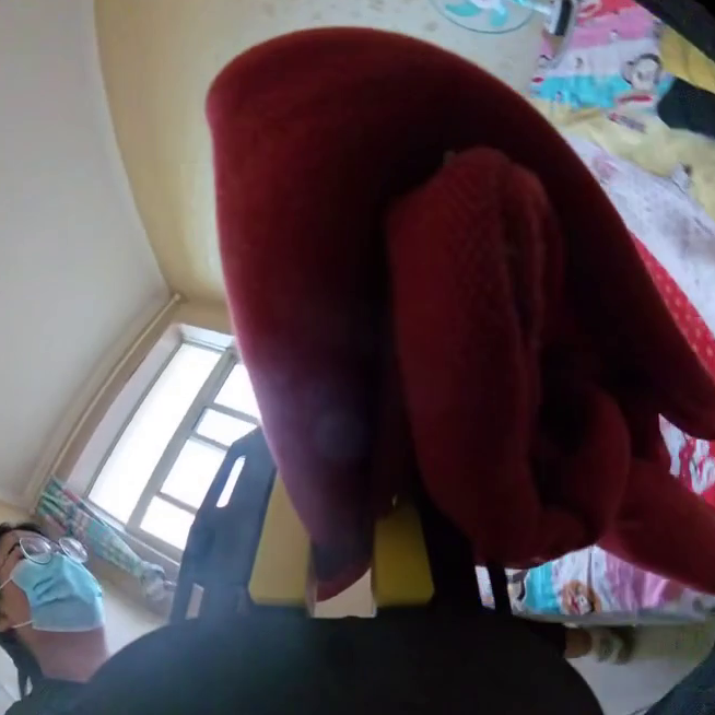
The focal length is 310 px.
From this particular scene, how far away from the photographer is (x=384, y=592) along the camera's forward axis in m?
0.050

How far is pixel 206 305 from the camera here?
2353mm

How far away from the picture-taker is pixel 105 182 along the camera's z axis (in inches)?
55.40

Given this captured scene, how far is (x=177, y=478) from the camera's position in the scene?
68.51 inches

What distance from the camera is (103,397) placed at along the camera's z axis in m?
1.760

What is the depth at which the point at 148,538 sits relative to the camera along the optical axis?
55.09 inches

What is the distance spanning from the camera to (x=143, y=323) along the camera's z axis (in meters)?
2.152
